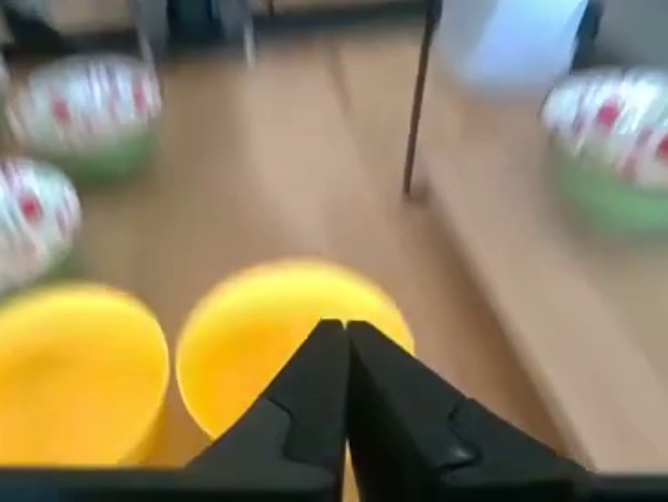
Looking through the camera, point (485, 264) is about 368 millimetres away.
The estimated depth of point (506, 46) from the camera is 581 millimetres.
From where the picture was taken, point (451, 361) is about 368 millimetres away.
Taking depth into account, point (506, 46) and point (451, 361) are 348 millimetres apart.
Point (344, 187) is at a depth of 504 millimetres.
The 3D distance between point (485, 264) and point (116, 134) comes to 320 millimetres.
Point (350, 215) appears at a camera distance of 476 millimetres.
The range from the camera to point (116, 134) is 492 millimetres.
